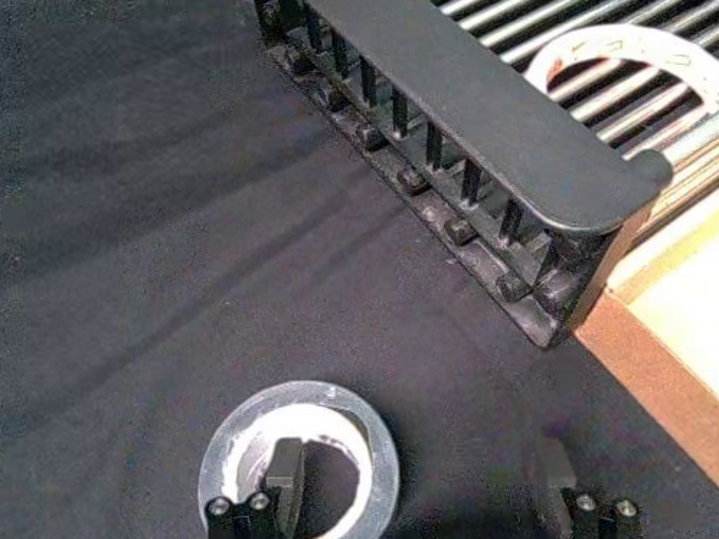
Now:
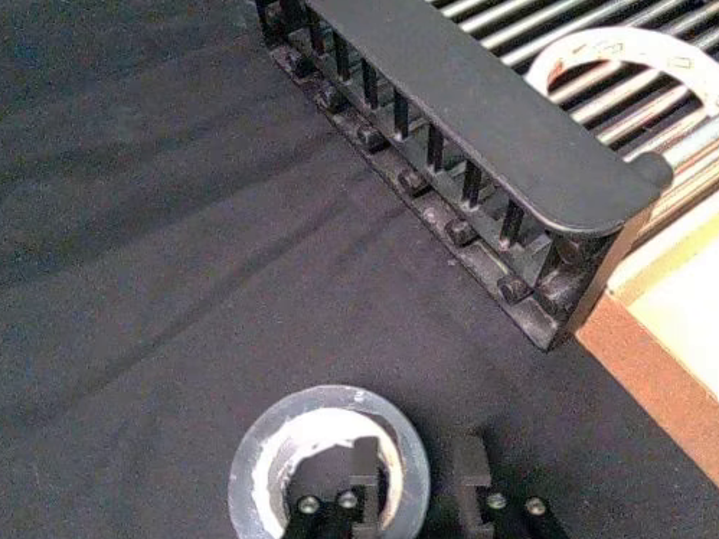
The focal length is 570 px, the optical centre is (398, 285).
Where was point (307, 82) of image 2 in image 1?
[305, 81]
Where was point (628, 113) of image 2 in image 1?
[628, 111]
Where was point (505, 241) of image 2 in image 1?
[504, 239]
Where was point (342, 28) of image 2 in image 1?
[340, 26]
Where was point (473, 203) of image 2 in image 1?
[472, 202]
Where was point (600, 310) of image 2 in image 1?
[599, 308]
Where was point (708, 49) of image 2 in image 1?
[707, 47]
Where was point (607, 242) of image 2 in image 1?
[606, 241]
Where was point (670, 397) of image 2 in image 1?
[670, 395]
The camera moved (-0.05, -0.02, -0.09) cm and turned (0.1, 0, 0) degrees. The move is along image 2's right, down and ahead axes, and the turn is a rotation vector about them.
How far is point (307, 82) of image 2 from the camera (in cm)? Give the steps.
Same point in image 1: (305, 81)
Lens distortion: small
Corrected for the turn = (305, 81) rotated by (-0.1, 0, 0) degrees = (305, 82)
Parallax in x = 305 - 307 = -2 px, too small to triangulate
Estimated depth ≈ 28.3 cm
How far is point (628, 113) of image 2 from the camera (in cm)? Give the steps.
Same point in image 1: (628, 111)
Lens distortion: small
Corrected for the turn = (628, 111) rotated by (-0.1, 0, 0) degrees = (628, 112)
Parallax in y = 112 - 113 = -1 px, too small to triangulate
Estimated depth ≈ 26.2 cm
